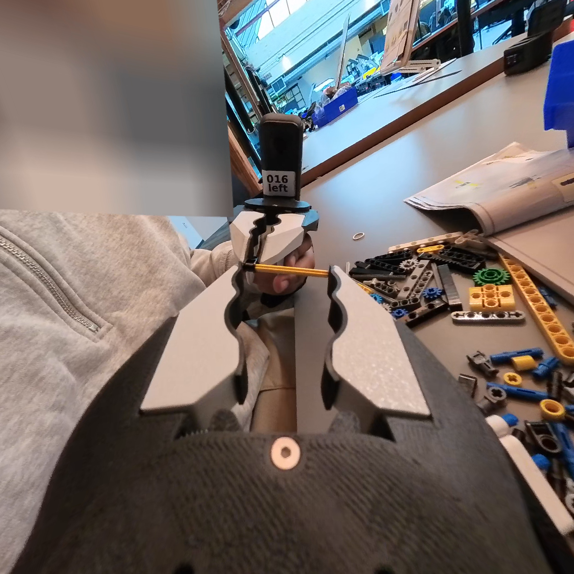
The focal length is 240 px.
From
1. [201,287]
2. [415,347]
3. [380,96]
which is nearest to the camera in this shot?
[415,347]

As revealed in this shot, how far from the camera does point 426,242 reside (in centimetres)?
25.4

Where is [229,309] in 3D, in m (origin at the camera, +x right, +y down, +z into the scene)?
(-0.023, 0.009, 0.097)

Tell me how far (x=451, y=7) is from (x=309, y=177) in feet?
18.25

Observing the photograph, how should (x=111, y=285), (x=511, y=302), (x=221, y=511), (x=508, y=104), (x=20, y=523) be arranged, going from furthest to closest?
1. (x=508, y=104)
2. (x=111, y=285)
3. (x=511, y=302)
4. (x=20, y=523)
5. (x=221, y=511)

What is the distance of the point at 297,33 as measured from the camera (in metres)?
4.64

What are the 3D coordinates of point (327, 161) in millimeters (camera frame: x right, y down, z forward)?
(124, -383, 736)

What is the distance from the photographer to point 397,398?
0.07 meters

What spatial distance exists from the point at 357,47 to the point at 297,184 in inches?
264.79

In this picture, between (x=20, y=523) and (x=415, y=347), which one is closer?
(x=415, y=347)

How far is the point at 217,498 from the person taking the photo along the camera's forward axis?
4.4 centimetres

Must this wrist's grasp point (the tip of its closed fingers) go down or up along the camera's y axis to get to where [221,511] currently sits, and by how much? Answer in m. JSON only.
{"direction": "down", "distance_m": 0.054}

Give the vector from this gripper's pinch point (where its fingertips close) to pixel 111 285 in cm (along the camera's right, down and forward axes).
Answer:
(-16.0, 1.3, 6.7)

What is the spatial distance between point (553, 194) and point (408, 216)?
0.14 meters

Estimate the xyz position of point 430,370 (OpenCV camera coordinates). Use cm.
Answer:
(4.3, 2.5, 7.2)

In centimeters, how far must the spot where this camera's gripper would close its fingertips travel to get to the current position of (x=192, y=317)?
7.6

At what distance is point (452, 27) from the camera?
3376 millimetres

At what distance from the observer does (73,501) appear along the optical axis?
46 mm

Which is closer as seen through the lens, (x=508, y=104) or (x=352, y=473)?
(x=352, y=473)

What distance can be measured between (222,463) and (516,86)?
780 mm

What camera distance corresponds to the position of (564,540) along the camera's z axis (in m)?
0.09

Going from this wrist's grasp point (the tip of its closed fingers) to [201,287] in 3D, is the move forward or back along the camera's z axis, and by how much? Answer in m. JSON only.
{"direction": "forward", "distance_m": 0.167}

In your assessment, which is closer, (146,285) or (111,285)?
(111,285)

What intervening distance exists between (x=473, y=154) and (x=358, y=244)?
23.3 cm

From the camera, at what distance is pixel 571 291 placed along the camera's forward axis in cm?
14.9

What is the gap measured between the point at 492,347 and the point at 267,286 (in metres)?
0.20

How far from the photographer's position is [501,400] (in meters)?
0.13
